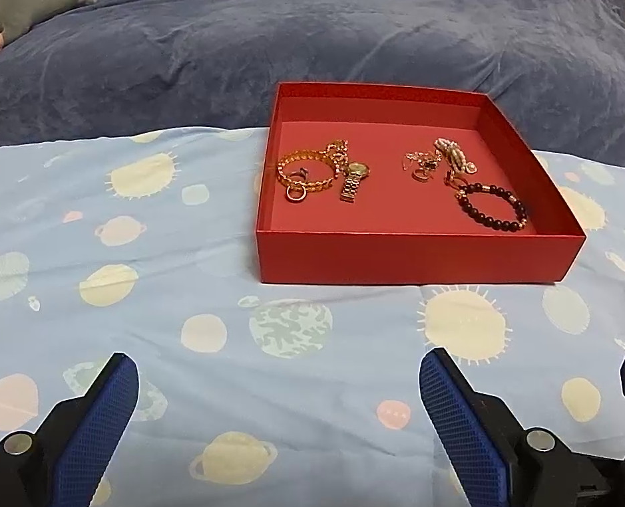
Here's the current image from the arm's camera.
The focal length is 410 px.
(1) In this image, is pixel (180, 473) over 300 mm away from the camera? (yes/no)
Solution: No
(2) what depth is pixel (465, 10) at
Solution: Roughly 889 mm from the viewpoint.
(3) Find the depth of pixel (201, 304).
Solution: 269 mm.
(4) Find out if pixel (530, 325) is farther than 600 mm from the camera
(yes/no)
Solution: No
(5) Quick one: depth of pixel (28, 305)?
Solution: 252 mm, roughly.
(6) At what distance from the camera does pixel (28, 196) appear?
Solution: Close to 342 mm.
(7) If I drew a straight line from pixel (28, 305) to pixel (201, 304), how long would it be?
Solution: Close to 136 mm.
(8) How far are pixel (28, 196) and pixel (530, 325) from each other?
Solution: About 464 mm, straight-line.
